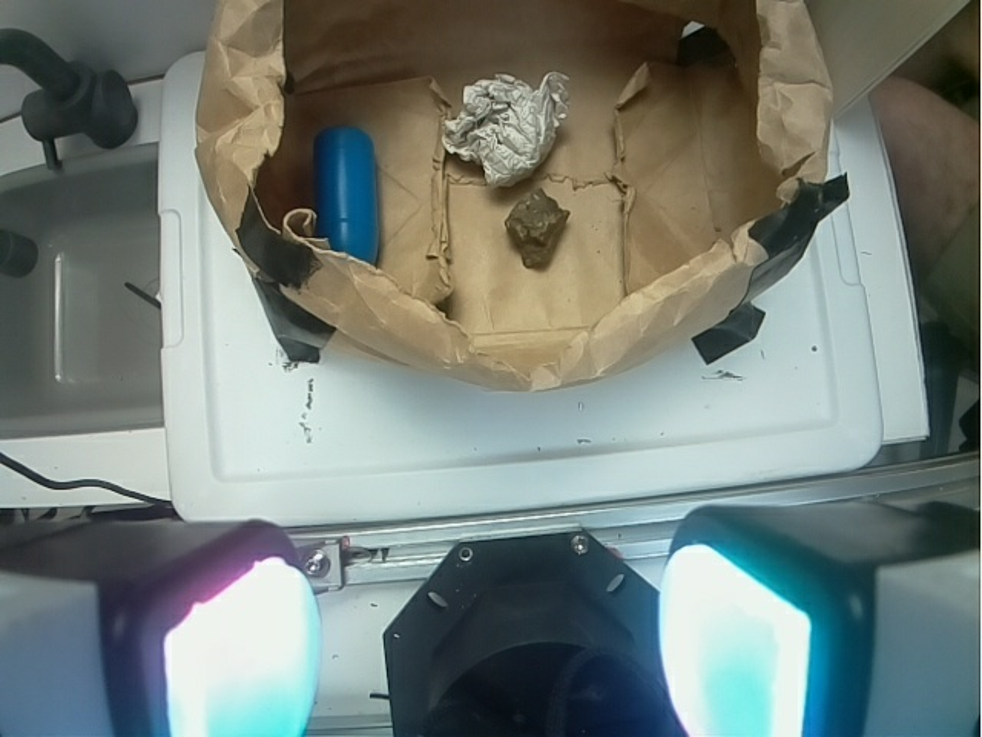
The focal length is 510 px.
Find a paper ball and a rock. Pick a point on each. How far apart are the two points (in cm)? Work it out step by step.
Paper ball: pixel (504, 123), depth ~ 26.6 cm
Rock: pixel (537, 226), depth ~ 26.8 cm
Gap across the image ~ 5.8 cm
Depth gap = 26.8 - 26.6 = 0.2 cm
Total distance = sqrt(gap across the image**2 + depth gap**2) = sqrt(5.8**2 + 0.2**2) = 5.8 cm
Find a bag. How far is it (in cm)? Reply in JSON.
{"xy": [537, 344], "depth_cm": 28.5}
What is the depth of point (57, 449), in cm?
29.9
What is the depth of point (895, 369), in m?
0.283
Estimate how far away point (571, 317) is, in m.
0.288
